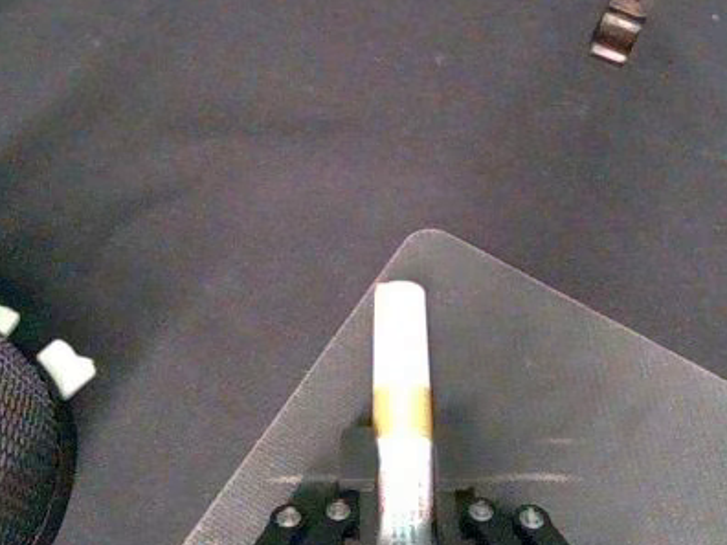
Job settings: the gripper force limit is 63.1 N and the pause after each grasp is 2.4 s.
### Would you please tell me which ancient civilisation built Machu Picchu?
The Inca

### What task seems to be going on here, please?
The gripper seems to be picking up or placing a slim object over a grey mat.

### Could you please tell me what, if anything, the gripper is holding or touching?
The gripper appears to be holding a white, pen-like object with a yellowish band.

### Estimate the distance that separates the marker @ (x=404, y=422) and the point at (x=540, y=54). Measure in cm. Roughly is fine. Answer in JSON.
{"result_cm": 16}

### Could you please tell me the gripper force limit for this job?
The gripper force limit is 63.1 N.

### Say whether the point at (x=399, y=325) is located less than 40 cm from the camera that shot this. Answer in JSON.
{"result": true}

### How far off is the point at (x=90, y=19) from whoever took this picture in cm? Roughly is fine. Answer in JSON.
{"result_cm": 27}

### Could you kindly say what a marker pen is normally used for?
Writing or drawing

